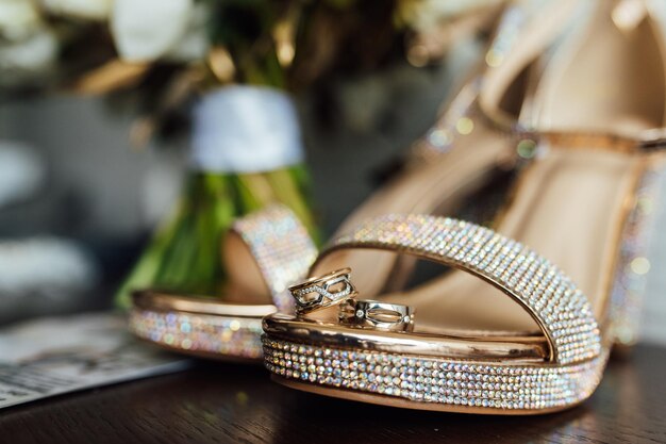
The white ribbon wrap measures 1.9 inches across.
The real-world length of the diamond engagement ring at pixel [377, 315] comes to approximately 0.9 inches.
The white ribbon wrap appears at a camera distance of 17.6 inches.
